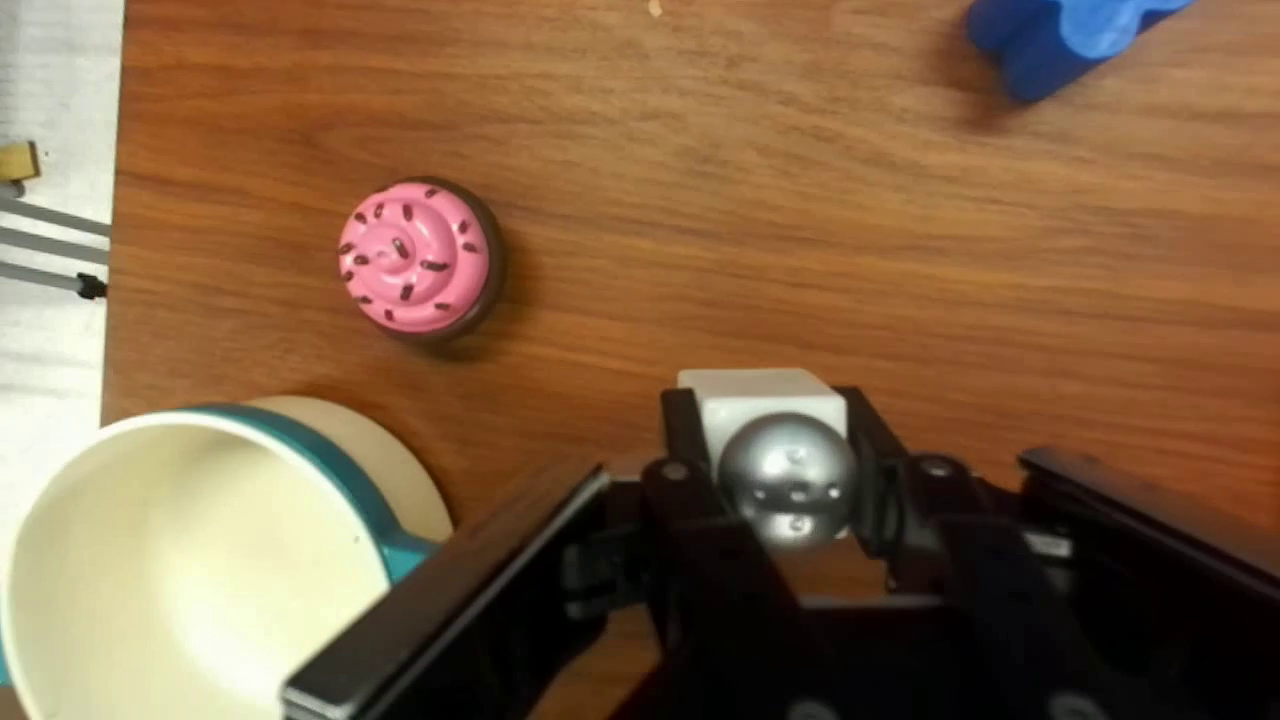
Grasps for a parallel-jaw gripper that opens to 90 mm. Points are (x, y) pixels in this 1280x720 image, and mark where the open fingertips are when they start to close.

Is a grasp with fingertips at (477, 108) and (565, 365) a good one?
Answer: No

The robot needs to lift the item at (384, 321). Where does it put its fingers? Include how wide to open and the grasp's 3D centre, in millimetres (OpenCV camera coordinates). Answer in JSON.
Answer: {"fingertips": [[433, 373], [451, 144]], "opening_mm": 71, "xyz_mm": [-62, -32, 228]}

